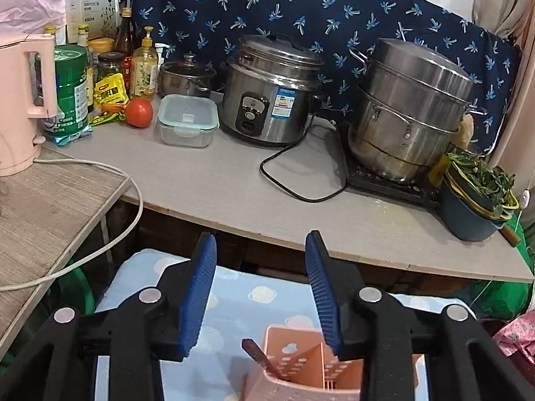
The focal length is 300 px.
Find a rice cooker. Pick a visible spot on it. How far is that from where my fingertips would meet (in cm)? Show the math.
Where the fingertips would meet: pixel (259, 238), depth ≈ 13.1 cm
Rice cooker: pixel (273, 86), depth ≈ 68.3 cm
Forward = object depth - fingertip depth = 68.3 - 13.1 = 55.2 cm
Right of the fingertips ≈ 3.2 cm
Down from the fingertips ≈ -21.0 cm
Distance = √(forward² + right² + down²) = √(55.2² + 3.2² + (-21.0)²) = 59.1 cm
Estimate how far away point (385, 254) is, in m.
0.52
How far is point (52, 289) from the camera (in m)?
0.47
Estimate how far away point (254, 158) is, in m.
0.72
